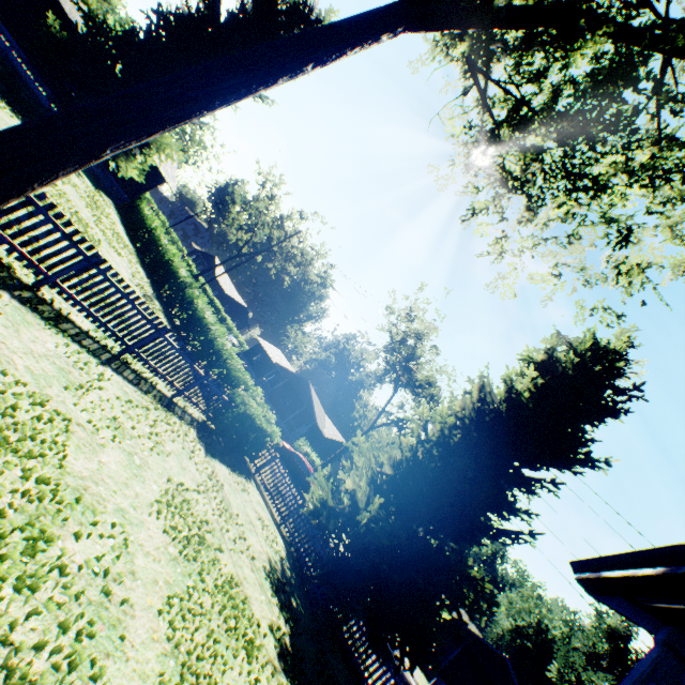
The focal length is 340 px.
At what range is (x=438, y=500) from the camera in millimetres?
12273

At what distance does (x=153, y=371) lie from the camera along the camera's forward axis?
9969mm

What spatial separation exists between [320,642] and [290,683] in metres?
3.68

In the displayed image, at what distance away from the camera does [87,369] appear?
6883 millimetres

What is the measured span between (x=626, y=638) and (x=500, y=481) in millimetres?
49789

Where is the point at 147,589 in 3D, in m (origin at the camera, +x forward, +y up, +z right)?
(4.71, -3.39, -2.68)

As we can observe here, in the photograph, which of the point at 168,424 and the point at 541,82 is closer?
the point at 168,424

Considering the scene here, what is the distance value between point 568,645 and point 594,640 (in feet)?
29.9

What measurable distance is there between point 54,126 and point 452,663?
47.8m

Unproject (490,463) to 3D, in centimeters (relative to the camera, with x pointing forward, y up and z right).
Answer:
(1152, -409, 499)

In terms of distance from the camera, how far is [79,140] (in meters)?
4.50

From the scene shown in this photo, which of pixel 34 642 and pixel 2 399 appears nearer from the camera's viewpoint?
pixel 34 642

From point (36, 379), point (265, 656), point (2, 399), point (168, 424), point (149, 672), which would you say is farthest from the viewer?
point (168, 424)

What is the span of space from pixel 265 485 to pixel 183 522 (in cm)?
865

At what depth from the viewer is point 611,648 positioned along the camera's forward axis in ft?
130

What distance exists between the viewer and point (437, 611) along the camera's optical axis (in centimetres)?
1095

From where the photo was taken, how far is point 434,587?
10445mm

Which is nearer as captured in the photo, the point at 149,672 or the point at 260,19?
the point at 149,672

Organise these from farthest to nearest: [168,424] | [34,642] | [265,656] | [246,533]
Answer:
[246,533] > [168,424] > [265,656] > [34,642]

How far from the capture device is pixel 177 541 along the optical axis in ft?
20.1

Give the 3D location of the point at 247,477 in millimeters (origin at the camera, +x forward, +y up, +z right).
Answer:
(13781, -5448, -3811)

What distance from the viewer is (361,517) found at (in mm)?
10797

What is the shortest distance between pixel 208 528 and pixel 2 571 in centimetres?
500
